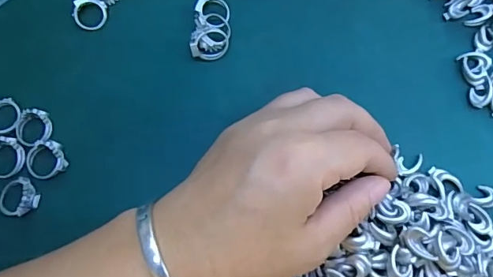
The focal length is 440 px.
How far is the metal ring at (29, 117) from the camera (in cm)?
26.6
